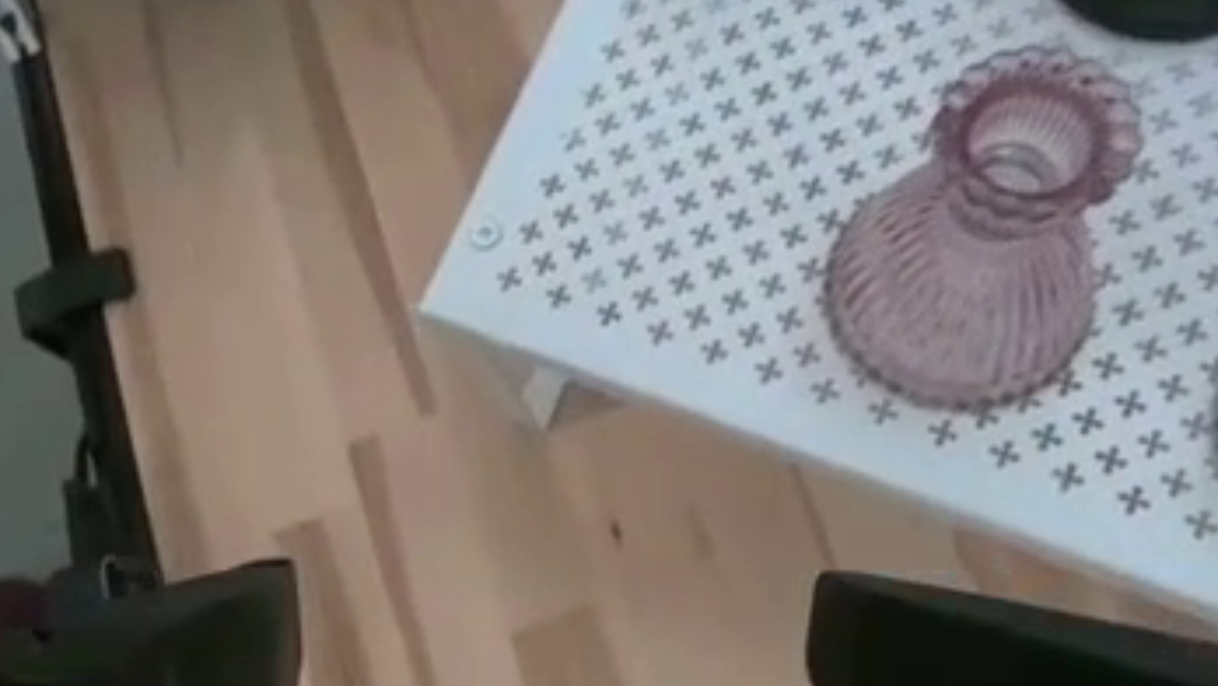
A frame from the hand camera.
**Question:** which way does the pink candle holder at pixel (960, 278) need to move to get to the white perforated board at pixel (743, 71)? left or right?
**Answer:** Left.

**Question:** Please say whether the pink candle holder at pixel (960, 278) is narrow enough for gripper fingers that open to 7 cm.
**Answer:** Yes.

**Question:** To head to the white perforated board at pixel (743, 71), should the pink candle holder at pixel (960, 278) move down or up in the image?
**Answer:** Up.

